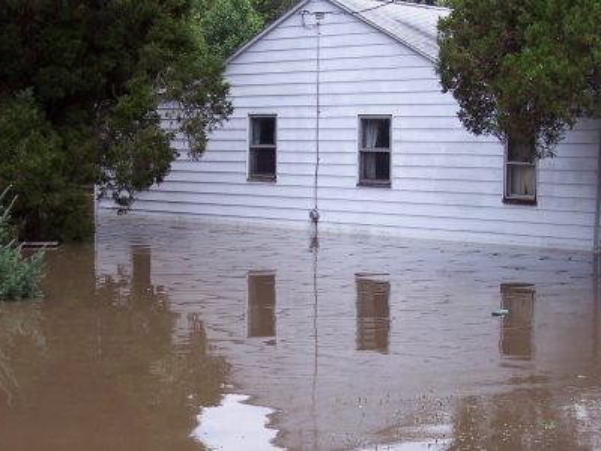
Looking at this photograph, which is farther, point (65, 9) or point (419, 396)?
point (65, 9)

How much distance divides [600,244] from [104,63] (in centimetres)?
823

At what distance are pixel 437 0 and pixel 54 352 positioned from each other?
39.8 m

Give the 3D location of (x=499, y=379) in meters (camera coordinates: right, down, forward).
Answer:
(1.51, 1.17, 9.21)

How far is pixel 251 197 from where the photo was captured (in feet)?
75.3

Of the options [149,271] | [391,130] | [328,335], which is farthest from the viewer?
[391,130]

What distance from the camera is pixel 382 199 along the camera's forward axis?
68.2ft

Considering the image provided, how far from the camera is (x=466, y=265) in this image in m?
16.8

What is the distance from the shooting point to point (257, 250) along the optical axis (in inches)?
746

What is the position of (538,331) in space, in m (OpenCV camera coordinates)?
(2.26, 1.01, 11.50)

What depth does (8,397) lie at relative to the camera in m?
8.42

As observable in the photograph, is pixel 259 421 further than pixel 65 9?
No

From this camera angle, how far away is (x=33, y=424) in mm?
7657

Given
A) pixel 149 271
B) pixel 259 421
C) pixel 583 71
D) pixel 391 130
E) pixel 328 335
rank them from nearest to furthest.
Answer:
pixel 259 421, pixel 328 335, pixel 583 71, pixel 149 271, pixel 391 130

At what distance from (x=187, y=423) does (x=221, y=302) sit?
5430 millimetres

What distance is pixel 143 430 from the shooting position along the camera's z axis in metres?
7.59

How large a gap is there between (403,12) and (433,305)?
10.8 m

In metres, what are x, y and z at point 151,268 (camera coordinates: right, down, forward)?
(-2.07, 0.59, 16.51)

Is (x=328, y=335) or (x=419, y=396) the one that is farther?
(x=328, y=335)

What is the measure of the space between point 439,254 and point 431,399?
981 cm

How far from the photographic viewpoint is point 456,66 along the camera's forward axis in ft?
50.9

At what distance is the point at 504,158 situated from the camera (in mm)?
19125

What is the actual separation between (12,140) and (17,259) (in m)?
5.47
